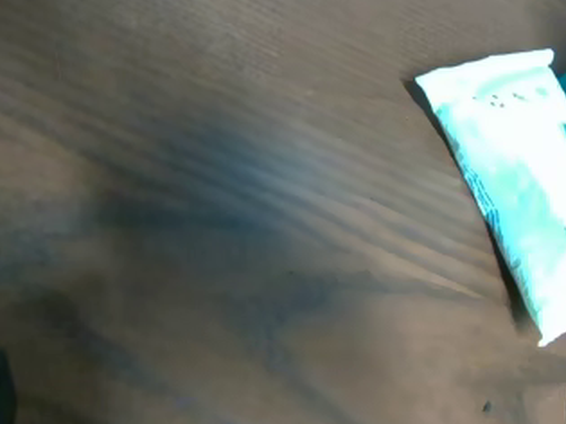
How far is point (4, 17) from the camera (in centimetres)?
20.3

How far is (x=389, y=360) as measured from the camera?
224 millimetres

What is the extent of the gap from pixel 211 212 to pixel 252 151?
0.03 m

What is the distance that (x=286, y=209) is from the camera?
0.23 meters

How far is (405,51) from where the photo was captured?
0.27 meters

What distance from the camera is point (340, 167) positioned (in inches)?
9.43

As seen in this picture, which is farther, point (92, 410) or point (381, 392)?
point (381, 392)

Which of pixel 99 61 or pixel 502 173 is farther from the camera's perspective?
pixel 502 173

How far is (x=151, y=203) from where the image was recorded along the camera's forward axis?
0.675ft

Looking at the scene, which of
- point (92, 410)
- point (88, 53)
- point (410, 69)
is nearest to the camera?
point (92, 410)

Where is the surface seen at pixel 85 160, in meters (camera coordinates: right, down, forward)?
(-0.068, -0.018, 0.200)

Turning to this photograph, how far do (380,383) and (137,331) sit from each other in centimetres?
9.1

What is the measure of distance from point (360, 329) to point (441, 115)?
10.1 cm

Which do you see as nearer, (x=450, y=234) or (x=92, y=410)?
(x=92, y=410)

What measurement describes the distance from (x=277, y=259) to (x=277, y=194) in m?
0.03

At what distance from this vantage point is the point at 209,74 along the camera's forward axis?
0.23 meters

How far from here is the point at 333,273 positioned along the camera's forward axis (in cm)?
22.5

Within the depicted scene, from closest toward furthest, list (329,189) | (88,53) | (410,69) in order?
(88,53) → (329,189) → (410,69)

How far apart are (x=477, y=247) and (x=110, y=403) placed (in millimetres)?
161

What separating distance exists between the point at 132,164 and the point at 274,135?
2.27 inches

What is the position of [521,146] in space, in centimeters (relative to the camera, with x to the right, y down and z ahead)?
(10.0, -2.8, 24.2)

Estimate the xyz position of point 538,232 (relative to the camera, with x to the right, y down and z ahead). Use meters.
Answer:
(0.102, 0.008, 0.233)

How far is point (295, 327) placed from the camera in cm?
21.3
